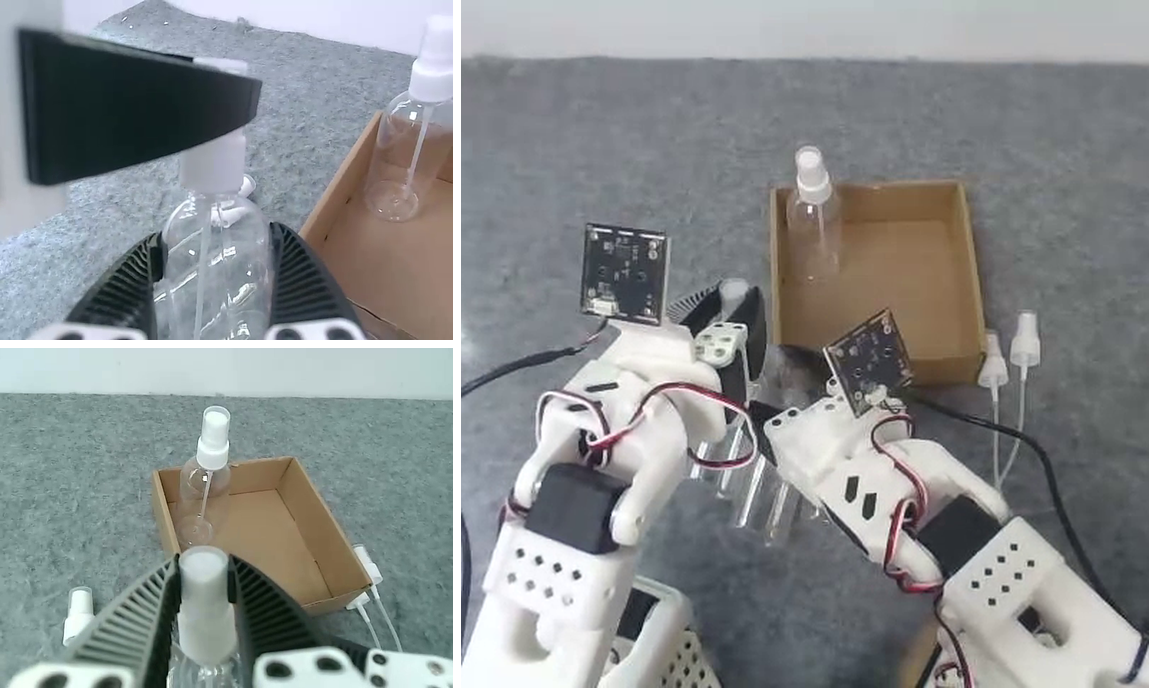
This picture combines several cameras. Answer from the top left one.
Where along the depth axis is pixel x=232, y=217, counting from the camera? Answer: around 12.4 cm
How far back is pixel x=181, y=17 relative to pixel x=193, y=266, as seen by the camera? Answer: around 56.9 cm
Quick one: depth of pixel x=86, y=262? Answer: around 28.8 cm
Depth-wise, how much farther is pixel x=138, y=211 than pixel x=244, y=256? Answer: around 19.0 cm
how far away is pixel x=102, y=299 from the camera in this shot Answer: around 8.8 cm
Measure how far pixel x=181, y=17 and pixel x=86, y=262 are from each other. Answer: around 57.8 cm
